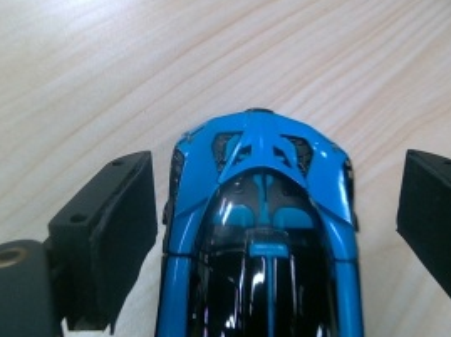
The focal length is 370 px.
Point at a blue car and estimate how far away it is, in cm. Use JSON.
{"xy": [260, 282], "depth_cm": 9.0}
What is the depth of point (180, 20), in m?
0.193
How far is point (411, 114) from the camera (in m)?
0.179
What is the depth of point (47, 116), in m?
0.161
